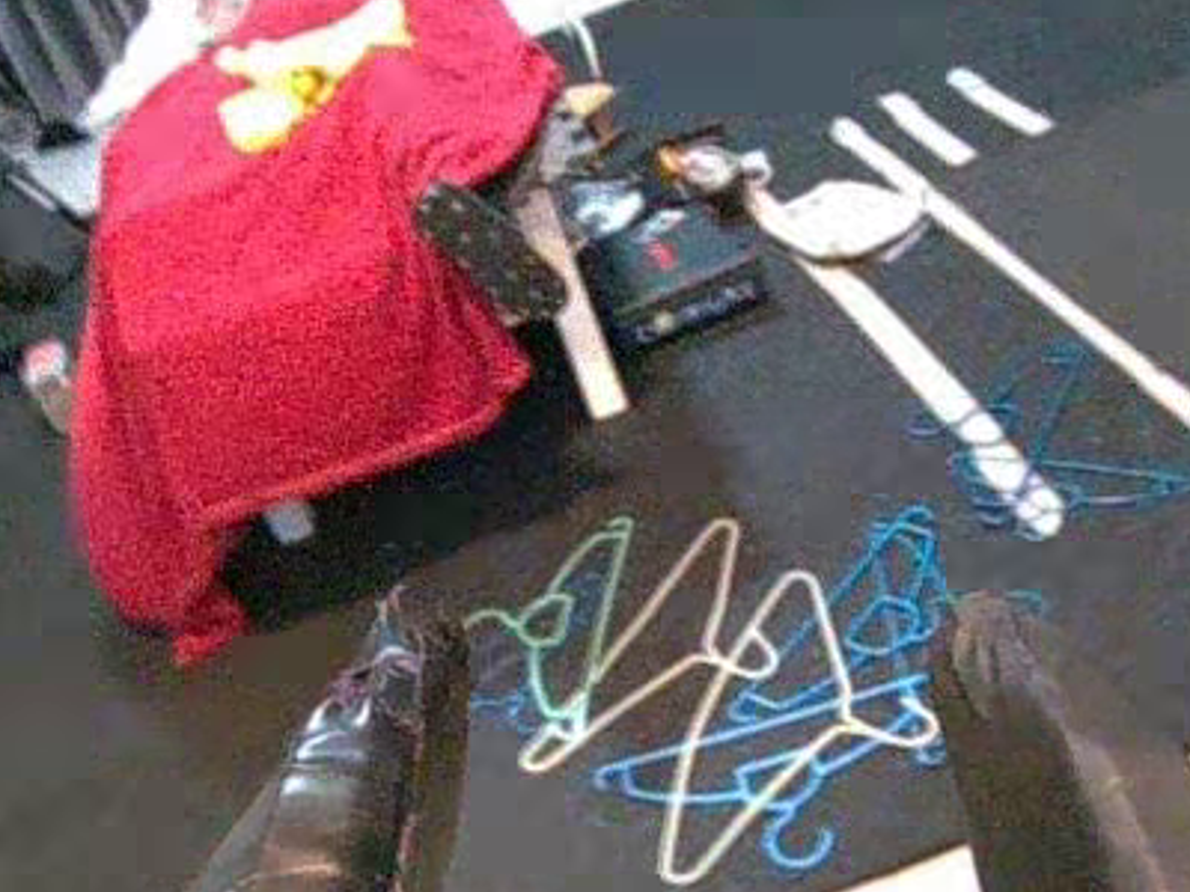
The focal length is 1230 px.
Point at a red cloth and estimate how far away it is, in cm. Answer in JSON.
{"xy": [281, 278], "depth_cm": 119.8}
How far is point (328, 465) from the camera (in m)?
1.256
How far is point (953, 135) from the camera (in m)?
1.821
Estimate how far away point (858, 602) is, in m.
1.165
